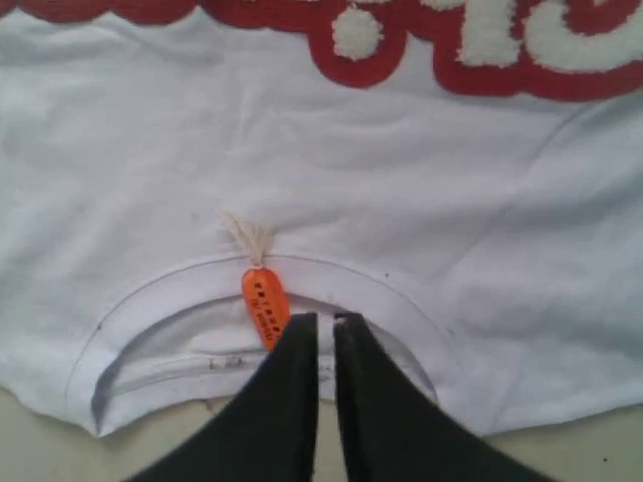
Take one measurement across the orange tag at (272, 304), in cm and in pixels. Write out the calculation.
Actual size ~ 1.8 cm
Endpoints: (251, 314), (287, 298)
Size in the image = sqrt((287 - 251)**2 + (314 - 298)**2) = 39 px
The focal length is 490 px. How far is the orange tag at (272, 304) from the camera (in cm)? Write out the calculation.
Depth = focal length * actual size / size in the image = 490 * 1.8 / 39 = 22.6 cm
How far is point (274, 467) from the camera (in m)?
0.060
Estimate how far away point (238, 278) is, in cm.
24.0
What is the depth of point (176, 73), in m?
0.215
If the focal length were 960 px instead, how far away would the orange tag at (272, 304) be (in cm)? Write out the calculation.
Depth = focal length * actual size / size in the image = 960 * 1.8 / 39 = 44.3 cm
